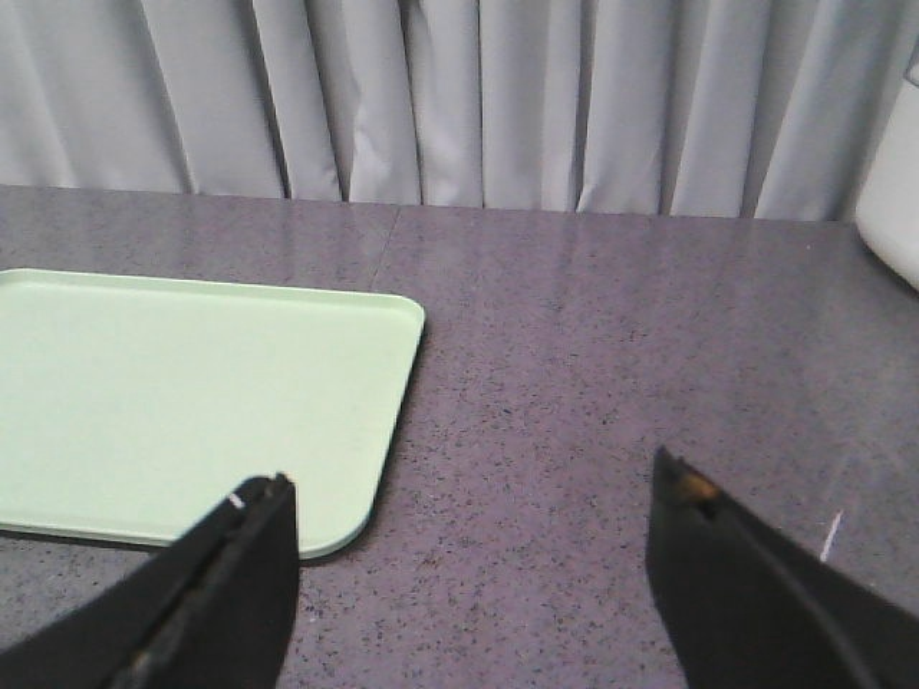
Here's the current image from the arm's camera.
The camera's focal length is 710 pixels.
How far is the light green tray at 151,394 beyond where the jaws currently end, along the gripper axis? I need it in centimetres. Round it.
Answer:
33
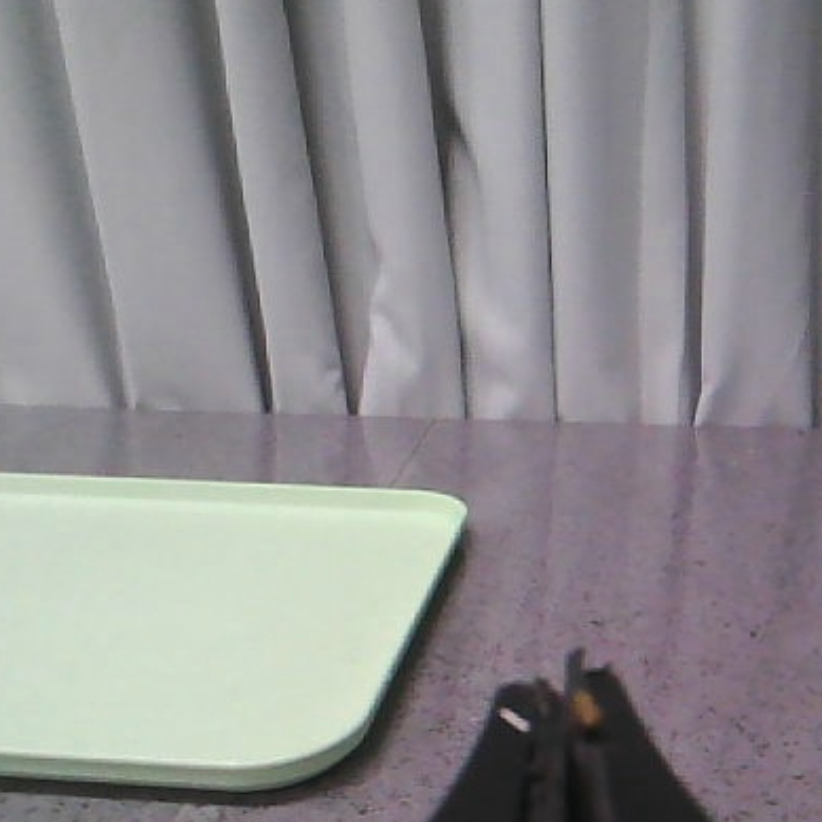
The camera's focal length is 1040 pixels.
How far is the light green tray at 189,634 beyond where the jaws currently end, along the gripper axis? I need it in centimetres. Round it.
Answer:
26
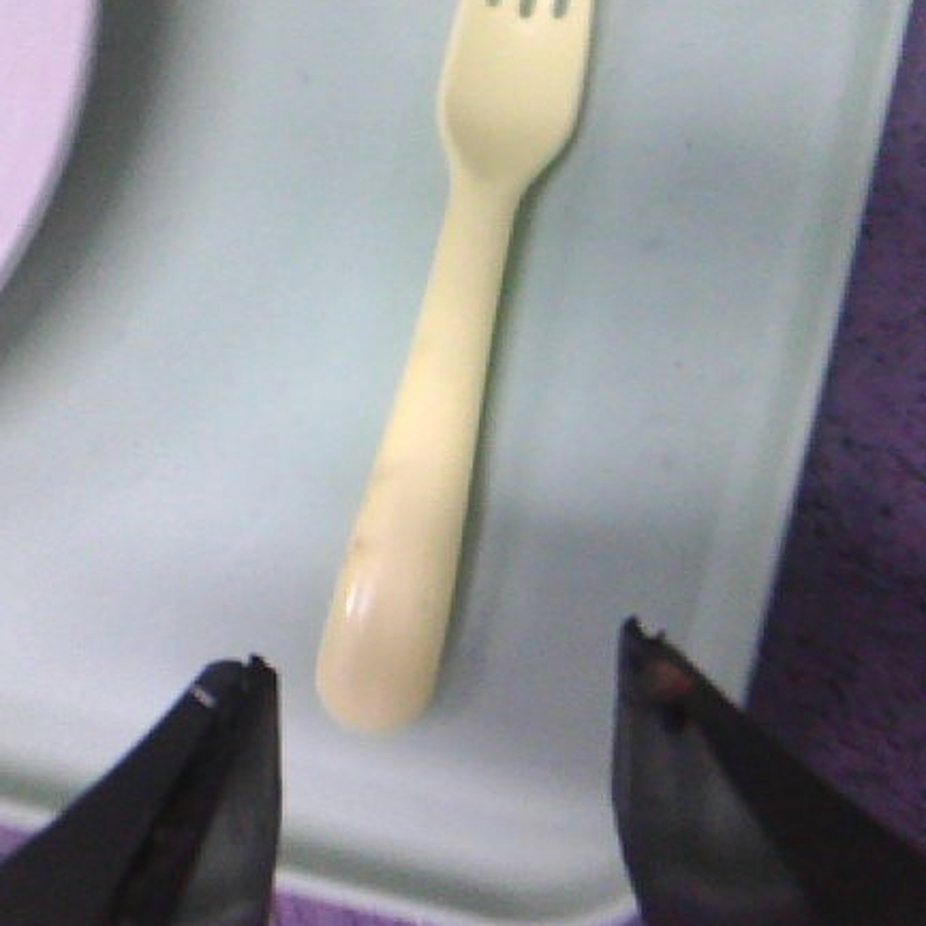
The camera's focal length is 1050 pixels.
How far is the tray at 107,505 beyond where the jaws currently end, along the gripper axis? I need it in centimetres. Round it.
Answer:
9
